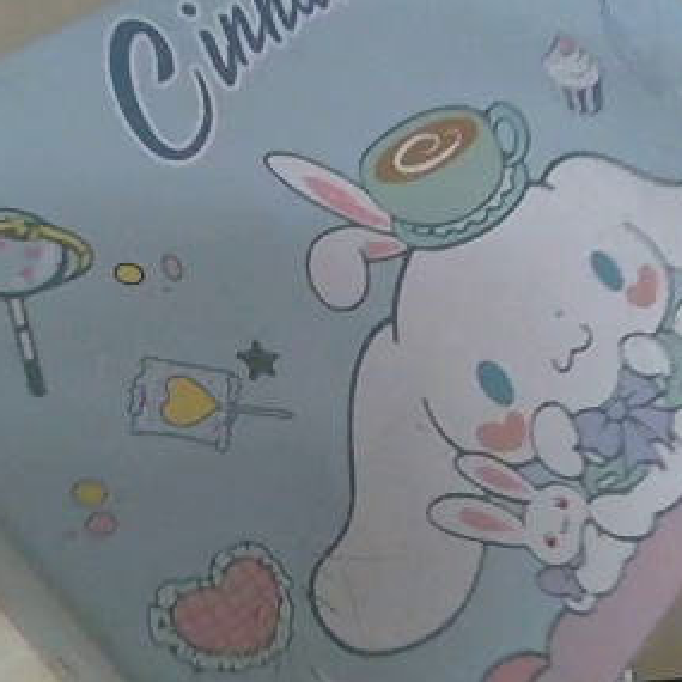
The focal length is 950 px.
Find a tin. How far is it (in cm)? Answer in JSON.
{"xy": [331, 336], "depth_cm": 14.0}
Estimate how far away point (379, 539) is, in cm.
13.4
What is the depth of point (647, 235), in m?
0.172
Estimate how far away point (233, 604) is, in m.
0.123
